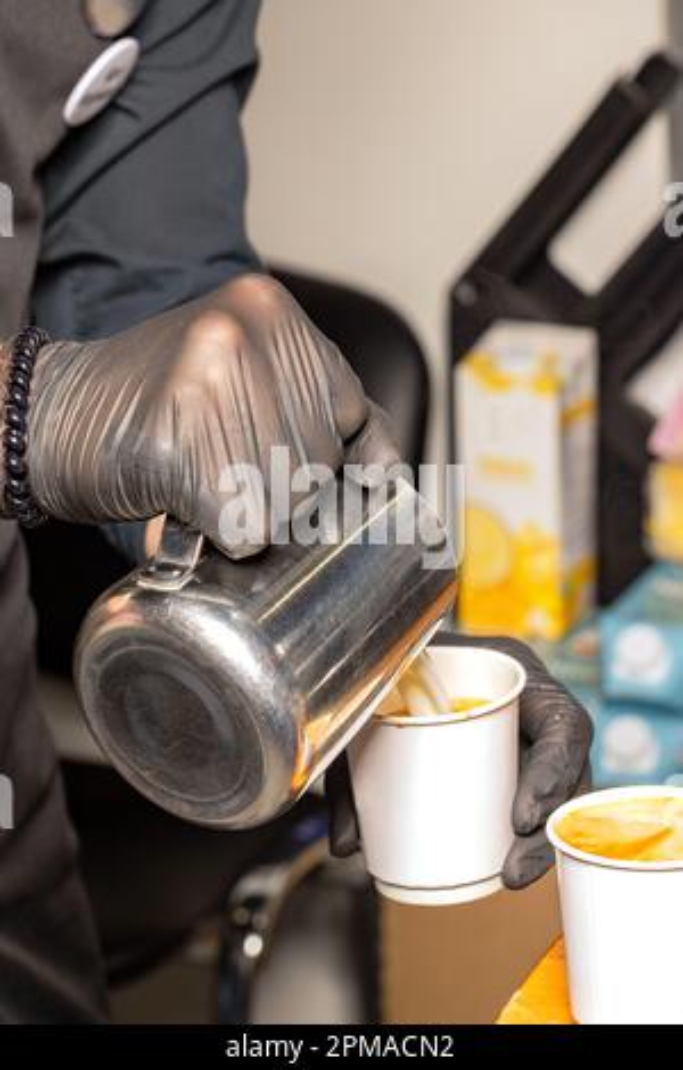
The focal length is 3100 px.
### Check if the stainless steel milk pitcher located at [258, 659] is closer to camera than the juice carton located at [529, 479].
yes

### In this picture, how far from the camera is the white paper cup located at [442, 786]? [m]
1.037

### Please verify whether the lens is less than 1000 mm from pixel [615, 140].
no

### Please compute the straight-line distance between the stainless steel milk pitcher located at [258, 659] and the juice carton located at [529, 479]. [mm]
813

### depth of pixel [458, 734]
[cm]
102.9

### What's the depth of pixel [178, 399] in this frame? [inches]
37.5

